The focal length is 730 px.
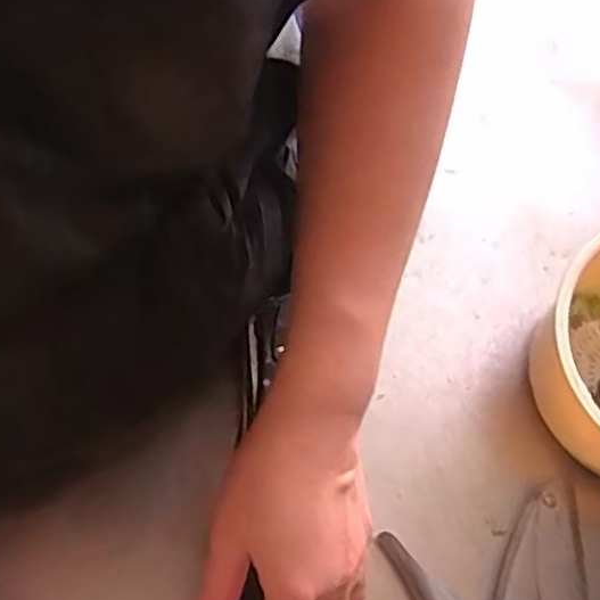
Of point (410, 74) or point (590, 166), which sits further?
point (590, 166)

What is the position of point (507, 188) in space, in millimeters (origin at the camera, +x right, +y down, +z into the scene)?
(137, -74, 488)

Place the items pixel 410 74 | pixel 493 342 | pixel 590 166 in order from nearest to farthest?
pixel 410 74 → pixel 493 342 → pixel 590 166

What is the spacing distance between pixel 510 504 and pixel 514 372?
78 mm

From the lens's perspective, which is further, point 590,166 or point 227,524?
point 590,166

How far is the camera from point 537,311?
0.453m

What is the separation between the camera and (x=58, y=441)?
336 mm

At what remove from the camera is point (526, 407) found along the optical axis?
426 mm

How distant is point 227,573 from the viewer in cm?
32.9

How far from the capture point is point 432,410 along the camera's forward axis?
1.404 feet

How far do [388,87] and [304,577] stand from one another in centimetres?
20.5

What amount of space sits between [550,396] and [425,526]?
9.9cm

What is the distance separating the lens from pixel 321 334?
307 mm

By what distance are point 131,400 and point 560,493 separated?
232 mm

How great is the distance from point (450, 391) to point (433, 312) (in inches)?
1.97

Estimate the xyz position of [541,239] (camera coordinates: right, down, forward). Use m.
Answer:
(0.152, -0.038, 0.466)

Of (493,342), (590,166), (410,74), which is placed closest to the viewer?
(410,74)

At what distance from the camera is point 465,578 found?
0.391 metres

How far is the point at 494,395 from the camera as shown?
431 millimetres

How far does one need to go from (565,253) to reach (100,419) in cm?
29.9

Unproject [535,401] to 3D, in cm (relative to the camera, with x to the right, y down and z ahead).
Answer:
(13.5, 5.8, 42.3)

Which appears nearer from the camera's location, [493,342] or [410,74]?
[410,74]

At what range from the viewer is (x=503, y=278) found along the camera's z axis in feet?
1.502
